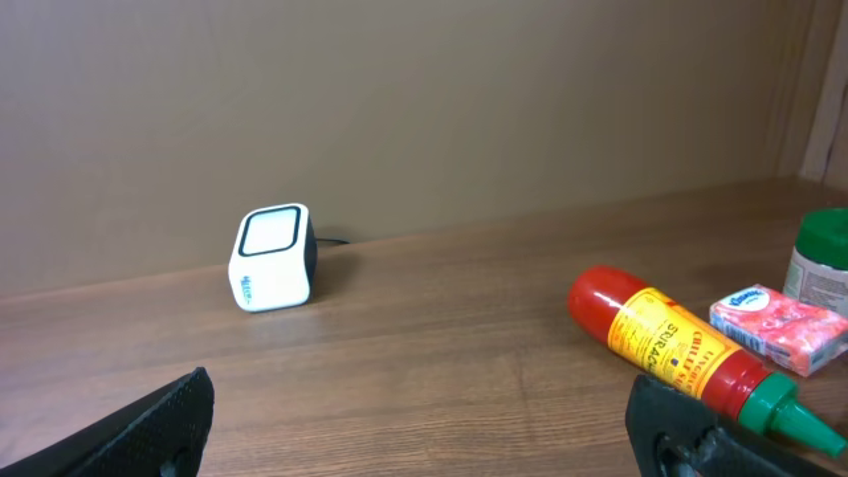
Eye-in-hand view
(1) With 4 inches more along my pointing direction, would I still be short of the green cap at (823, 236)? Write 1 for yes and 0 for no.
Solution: 1
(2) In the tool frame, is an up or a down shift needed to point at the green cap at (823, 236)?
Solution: It's down in the gripper's frame.
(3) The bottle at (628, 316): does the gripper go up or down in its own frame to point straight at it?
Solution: Shift down.
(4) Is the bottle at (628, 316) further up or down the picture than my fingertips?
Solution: The bottle at (628, 316) is further up in the picture.
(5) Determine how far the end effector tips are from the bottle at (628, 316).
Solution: Looks like 0.278 metres.
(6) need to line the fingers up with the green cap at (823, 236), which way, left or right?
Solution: Right, I think.
